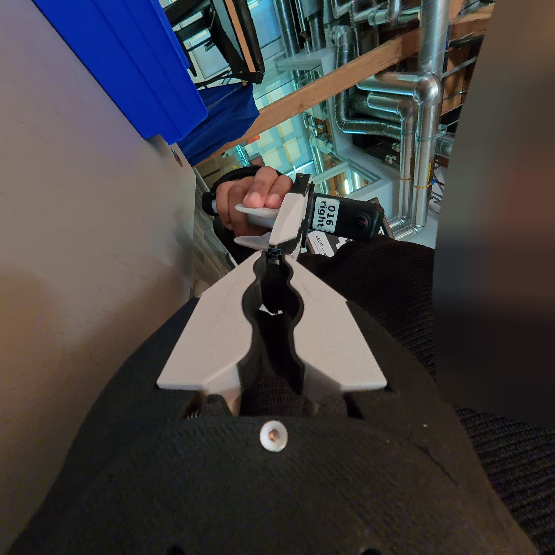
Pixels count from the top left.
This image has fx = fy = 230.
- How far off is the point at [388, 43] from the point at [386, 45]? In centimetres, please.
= 3.4
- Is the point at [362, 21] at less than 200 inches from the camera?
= Yes
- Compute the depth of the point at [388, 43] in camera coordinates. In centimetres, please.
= 233.9
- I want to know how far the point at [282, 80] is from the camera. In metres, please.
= 4.697
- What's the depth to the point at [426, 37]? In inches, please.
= 78.4
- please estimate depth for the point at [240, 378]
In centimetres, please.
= 6.9
